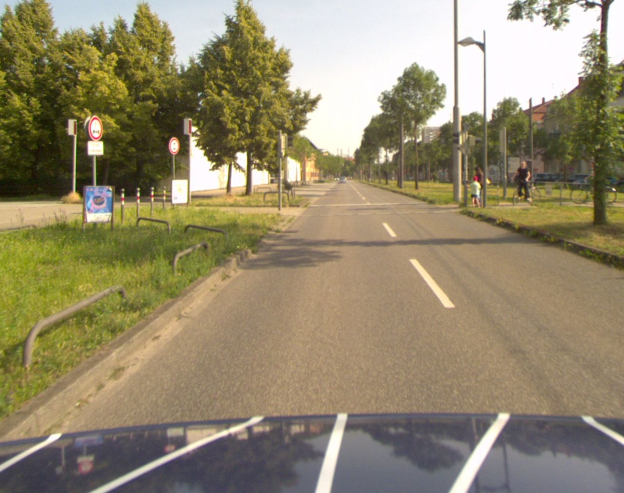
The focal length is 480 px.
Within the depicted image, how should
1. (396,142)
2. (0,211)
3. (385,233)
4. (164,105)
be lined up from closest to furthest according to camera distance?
(385,233)
(0,211)
(164,105)
(396,142)

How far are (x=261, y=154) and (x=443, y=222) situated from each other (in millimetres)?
13211

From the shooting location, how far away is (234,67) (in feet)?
86.6

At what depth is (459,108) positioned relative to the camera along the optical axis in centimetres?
2086

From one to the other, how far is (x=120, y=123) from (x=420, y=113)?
63.8 ft

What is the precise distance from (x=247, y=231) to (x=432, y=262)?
5.82 m

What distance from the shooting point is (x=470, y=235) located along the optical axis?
11974mm

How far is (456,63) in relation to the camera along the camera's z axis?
20532 millimetres

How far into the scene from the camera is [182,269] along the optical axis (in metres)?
7.66

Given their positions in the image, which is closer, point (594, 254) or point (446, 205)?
point (594, 254)

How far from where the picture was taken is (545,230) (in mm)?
11231

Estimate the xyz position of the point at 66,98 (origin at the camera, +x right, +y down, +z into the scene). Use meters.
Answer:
(-12.39, -7.60, 24.38)

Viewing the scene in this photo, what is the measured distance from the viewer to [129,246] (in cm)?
995

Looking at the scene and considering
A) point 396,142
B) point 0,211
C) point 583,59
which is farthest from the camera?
point 396,142

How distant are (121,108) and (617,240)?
24611 mm

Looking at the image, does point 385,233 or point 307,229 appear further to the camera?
point 307,229

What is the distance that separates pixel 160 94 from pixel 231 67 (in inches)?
248

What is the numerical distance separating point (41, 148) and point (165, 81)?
9.53m

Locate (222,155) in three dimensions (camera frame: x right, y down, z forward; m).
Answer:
(-4.48, -4.75, 24.52)

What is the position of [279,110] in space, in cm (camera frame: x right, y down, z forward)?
(-168, -755, 2585)

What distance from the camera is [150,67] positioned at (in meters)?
28.3

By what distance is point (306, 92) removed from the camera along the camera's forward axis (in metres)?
30.0

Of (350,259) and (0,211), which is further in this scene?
(0,211)
